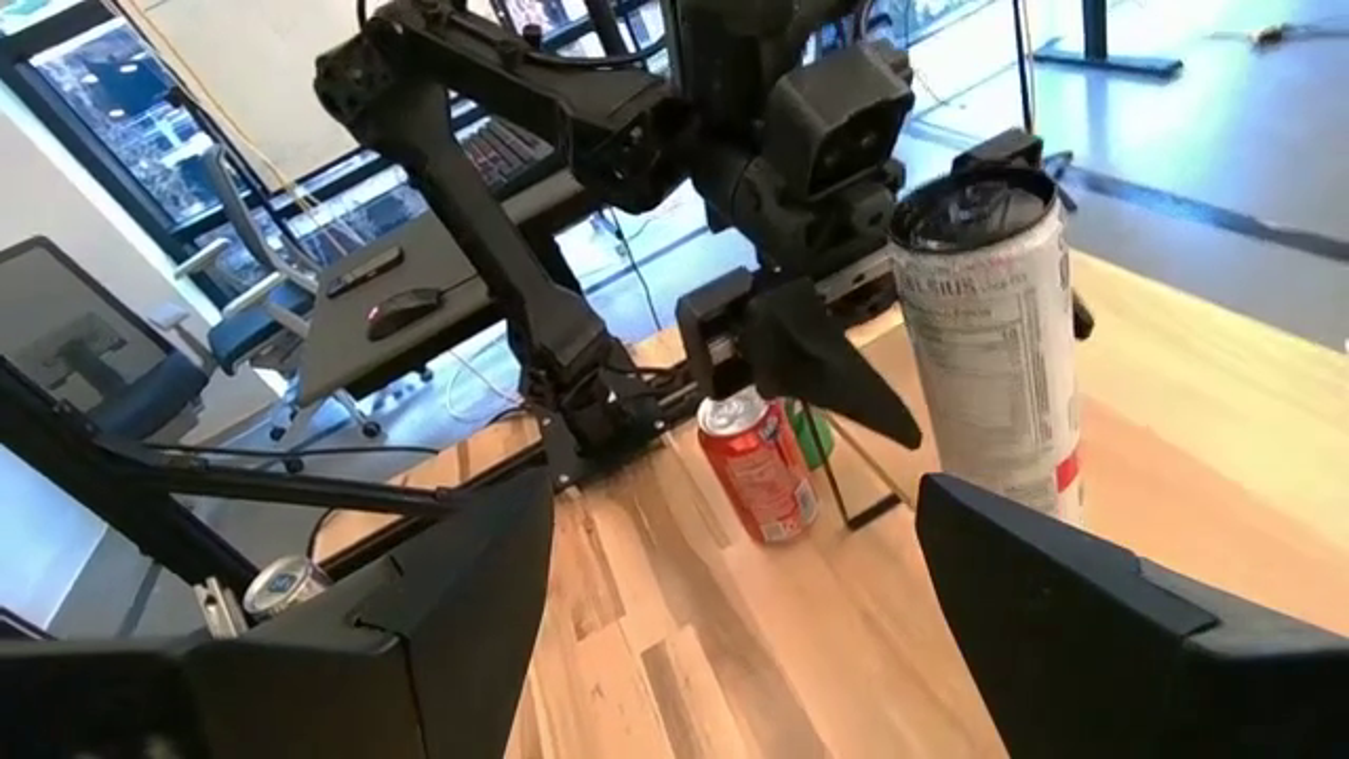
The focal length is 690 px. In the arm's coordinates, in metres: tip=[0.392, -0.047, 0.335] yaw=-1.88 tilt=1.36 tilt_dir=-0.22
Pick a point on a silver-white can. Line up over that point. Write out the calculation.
Silver-white can: at (989, 340)
Going straight down, the gripper lands: below the picture
Offset right in the picture ≈ 0.070 m
Offset up in the picture ≈ 0.124 m
Picture right, in the arm's axes = (cos(yaw), sin(yaw)) = (cos(-1.88), sin(-1.88)) = (-0.304, -0.953)
Picture up, in the arm's axes = (-sin(yaw), cos(yaw)) = (0.953, -0.304)
Move = offset right × picture right + offset up × picture up = 0.070 × (-0.304, -0.953) + 0.124 × (0.953, -0.304) = (0.097, -0.104) m
Goal = tip + move = (0.392, -0.047) + (0.097, -0.104) = (0.489, -0.151) m
Length of the move = √(0.097² + (-0.104)²) = 0.142 m
Lined up before moving (within 0.02 m)? 0.142 ≥ 0.02, so no
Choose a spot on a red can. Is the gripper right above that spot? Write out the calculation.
Red can: at (757, 469)
Going straight down, the gripper lands: below the picture
Offset right in the picture ≈ -0.059 m
Offset up in the picture ≈ 0.288 m
Picture right, in the arm's axes = (cos(yaw), sin(yaw)) = (cos(-1.88), sin(-1.88)) = (-0.304, -0.953)
Picture up, in the arm's axes = (-sin(yaw), cos(yaw)) = (0.953, -0.304)
Move = offset right × picture right + offset up × picture up = -0.059 × (-0.304, -0.953) + 0.288 × (0.953, -0.304) = (0.292, -0.031) m
Goal = tip + move = (0.392, -0.047) + (0.292, -0.031) = (0.684, -0.078) m
Length of the move = √(0.292² + (-0.031)²) = 0.294 m
Lined up (within 0.02 m)? 0.294 ≥ 0.02, so no
